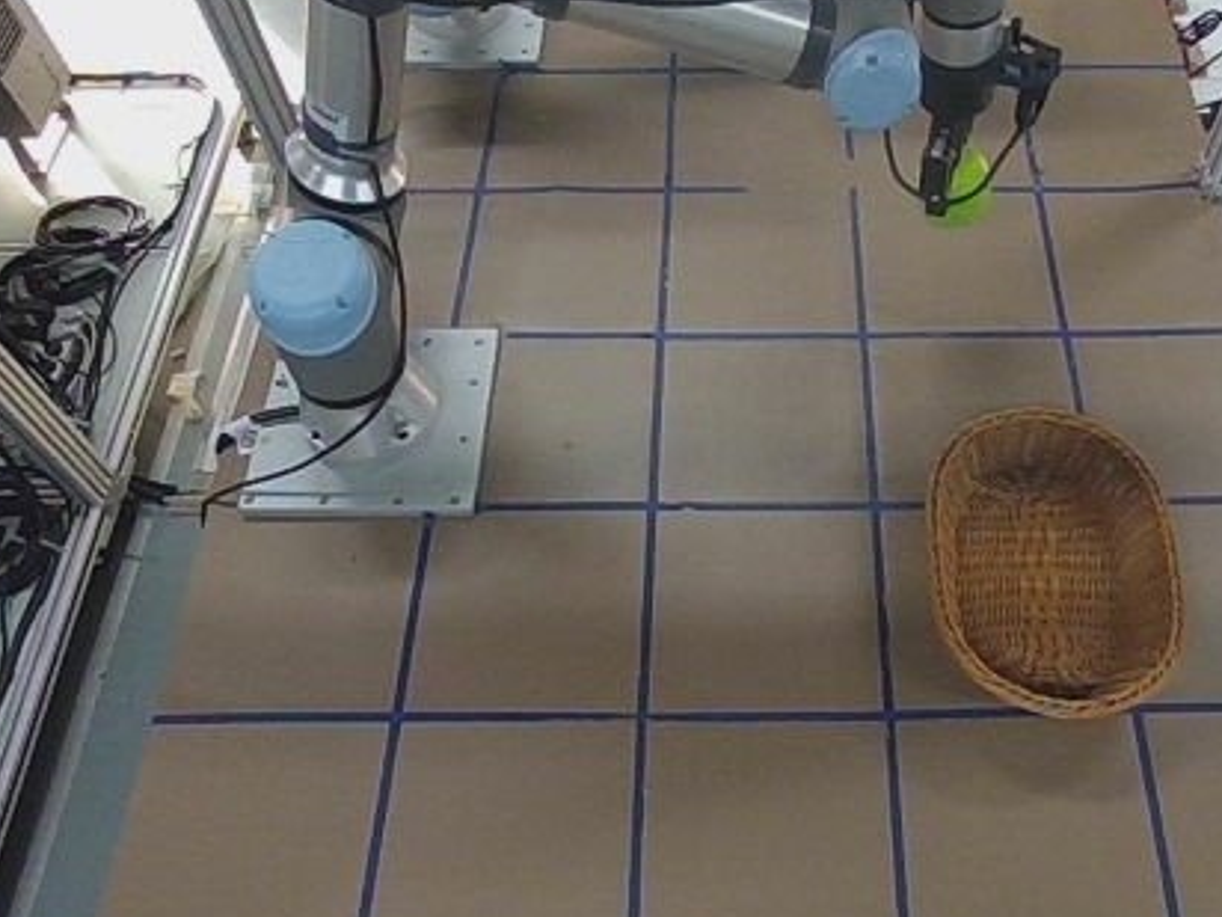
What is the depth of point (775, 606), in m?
1.125
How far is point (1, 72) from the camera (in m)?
2.183
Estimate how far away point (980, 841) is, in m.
1.002
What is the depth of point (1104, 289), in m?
1.338
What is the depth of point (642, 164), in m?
1.449
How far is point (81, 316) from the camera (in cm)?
216.4
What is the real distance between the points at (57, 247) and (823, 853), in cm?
216.6
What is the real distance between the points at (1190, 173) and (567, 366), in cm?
83.8
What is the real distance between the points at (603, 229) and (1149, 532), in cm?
76.7
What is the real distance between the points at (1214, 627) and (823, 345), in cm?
53.6
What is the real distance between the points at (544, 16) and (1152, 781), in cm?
83.0
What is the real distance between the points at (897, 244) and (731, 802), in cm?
74.3
